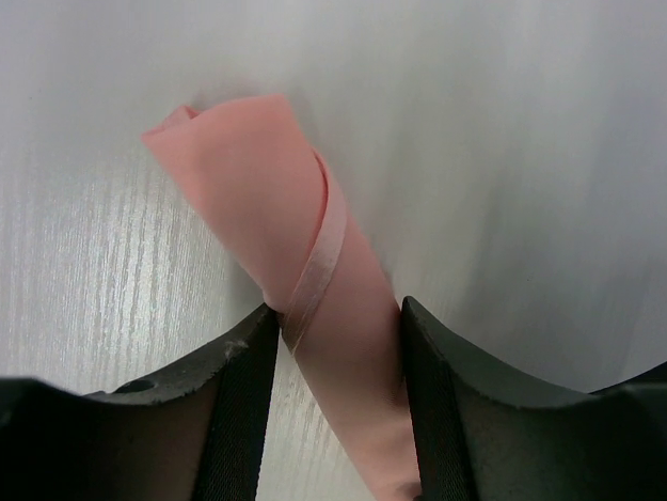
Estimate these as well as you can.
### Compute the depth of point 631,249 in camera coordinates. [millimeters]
176 millimeters

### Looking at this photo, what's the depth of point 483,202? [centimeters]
16.0 centimeters

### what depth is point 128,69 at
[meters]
0.132 meters

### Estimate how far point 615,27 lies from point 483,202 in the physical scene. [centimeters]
8.4 centimeters

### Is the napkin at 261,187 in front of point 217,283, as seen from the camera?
Yes

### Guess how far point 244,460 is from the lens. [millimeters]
98 millimeters

